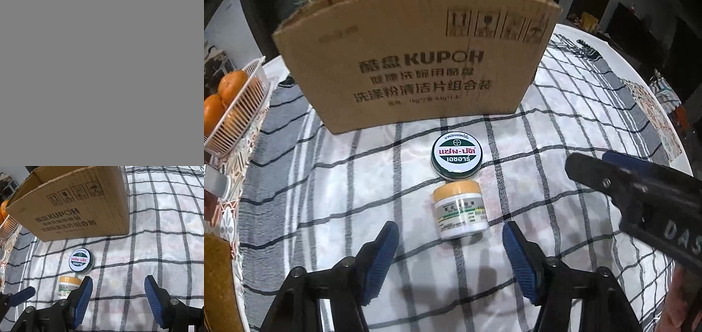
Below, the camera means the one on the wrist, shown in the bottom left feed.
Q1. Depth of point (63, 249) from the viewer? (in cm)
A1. ~26.9 cm

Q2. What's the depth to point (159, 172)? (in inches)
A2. ~11.5 in

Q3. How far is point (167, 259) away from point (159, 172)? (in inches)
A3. ~11.3 in

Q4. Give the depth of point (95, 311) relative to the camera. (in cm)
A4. ~18.4 cm

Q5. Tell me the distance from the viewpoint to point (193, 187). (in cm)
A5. ~22.2 cm

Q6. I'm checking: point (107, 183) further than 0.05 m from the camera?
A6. yes

